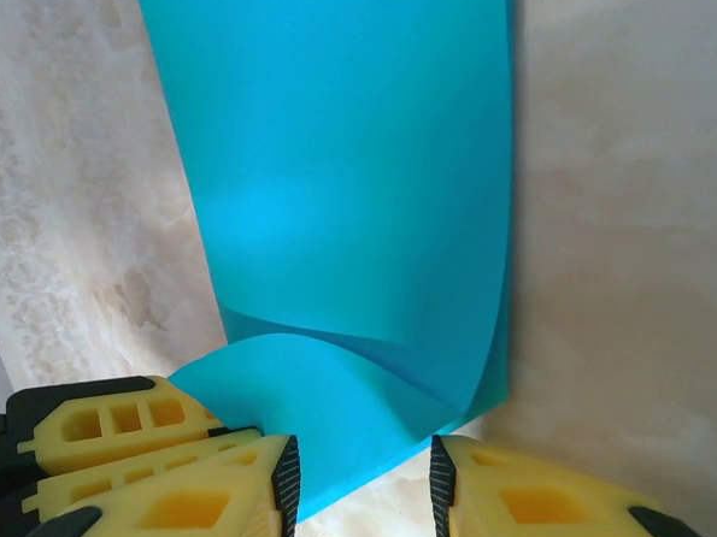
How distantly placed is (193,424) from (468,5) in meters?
0.117

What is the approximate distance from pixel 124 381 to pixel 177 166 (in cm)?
6.9

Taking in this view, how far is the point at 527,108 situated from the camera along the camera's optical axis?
71 millimetres

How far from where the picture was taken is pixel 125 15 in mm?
142

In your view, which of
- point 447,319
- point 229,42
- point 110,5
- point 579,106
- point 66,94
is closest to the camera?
point 579,106

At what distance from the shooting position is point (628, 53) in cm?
6.0

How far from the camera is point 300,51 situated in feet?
0.316

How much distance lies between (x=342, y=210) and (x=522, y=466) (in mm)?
59

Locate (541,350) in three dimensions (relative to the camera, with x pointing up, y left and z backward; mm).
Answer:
(-14, -31, -81)

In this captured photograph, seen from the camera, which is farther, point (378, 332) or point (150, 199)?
point (150, 199)

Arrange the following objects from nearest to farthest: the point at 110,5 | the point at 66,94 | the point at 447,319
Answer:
the point at 447,319
the point at 110,5
the point at 66,94

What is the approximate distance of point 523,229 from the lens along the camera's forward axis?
0.251 feet

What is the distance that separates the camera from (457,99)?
7.6 centimetres

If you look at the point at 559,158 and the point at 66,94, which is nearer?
the point at 559,158

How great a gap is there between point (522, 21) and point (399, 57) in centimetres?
2.1

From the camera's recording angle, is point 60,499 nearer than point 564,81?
No

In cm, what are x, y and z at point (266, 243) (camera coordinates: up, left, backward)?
(0.6, 2.4, -12.4)

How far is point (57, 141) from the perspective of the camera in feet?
0.709

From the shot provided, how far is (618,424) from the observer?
75mm

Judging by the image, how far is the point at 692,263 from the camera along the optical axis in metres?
0.062

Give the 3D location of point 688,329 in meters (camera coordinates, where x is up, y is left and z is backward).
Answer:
(-0.008, -0.046, -0.064)

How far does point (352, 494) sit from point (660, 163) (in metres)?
0.115

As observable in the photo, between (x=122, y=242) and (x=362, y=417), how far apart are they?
5.51 inches
